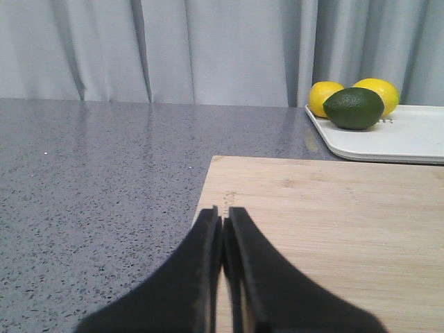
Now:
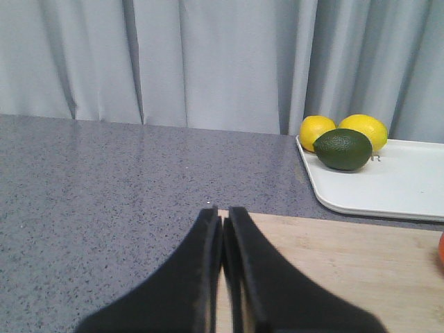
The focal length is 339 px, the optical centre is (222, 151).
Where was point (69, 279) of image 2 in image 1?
[81, 212]
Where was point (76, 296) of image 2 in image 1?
[88, 224]
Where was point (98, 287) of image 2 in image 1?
[111, 217]
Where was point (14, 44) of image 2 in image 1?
[23, 27]
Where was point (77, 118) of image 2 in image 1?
[85, 99]
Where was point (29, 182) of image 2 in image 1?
[40, 145]
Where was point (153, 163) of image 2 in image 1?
[162, 130]
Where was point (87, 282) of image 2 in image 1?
[99, 214]
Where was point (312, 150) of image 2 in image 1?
[323, 115]
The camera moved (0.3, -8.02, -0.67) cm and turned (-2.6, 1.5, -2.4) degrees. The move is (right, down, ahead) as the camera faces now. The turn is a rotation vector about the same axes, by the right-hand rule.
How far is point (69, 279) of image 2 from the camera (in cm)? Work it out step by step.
Same point in image 1: (81, 212)
Lens distortion: small
With the camera's turn undone = (81, 212) rotated by (2.6, -1.5, 2.4) degrees = (69, 191)
Disparity in y = 191 − 279 = -88 px
Pixels from centre = 191 − 151 = 40 px
Depth = (focal length × move down − pixels from centre × move ahead) / disparity = (339 × (-8.02) − 40 × (-0.67)) / (-88) = (-2718.78 − (-26.8)) / (-88) = -2691.98 / (-88) = 30.6 cm
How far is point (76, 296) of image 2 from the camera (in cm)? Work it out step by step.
Same point in image 1: (88, 224)
Lens distortion: small
With the camera's turn undone = (88, 224) rotated by (2.6, -1.5, 2.4) degrees = (76, 203)
Disparity in y = 203 − 296 = -93 px
Pixels from centre = 203 − 151 = 52 px
Depth = (focal length × move down − pixels from centre × move ahead) / disparity = (339 × (-8.02) − 52 × (-0.67)) / (-93) = (-2718.78 − (-34.84)) / (-93) = -2683.94 / (-93) = 28.9 cm
